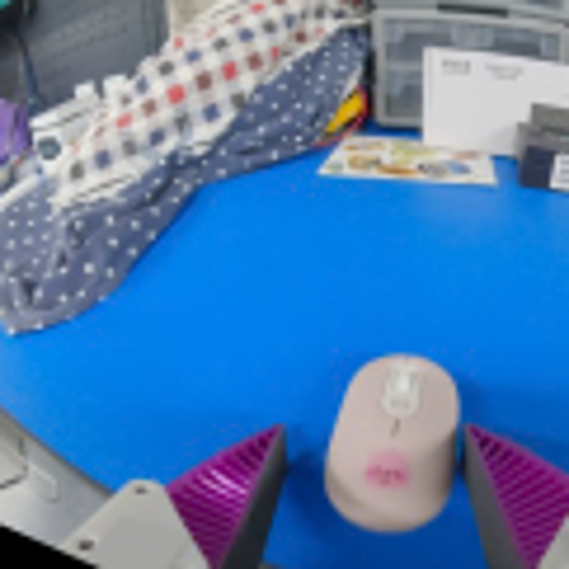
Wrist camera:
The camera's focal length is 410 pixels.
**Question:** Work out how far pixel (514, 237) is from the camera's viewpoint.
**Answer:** The distance from the camera to pixel (514, 237) is 13.0 inches.

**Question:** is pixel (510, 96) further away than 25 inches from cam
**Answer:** no

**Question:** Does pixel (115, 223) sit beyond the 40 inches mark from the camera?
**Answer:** no

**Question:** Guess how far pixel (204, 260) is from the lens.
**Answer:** Looking through the camera, pixel (204, 260) is about 14.4 inches away.

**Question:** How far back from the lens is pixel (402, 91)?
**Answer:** Pixel (402, 91) is at a depth of 21.6 inches.

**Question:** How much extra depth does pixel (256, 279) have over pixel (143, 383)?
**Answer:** Compared with pixel (143, 383), pixel (256, 279) is farther from the lens by 2.9 inches.

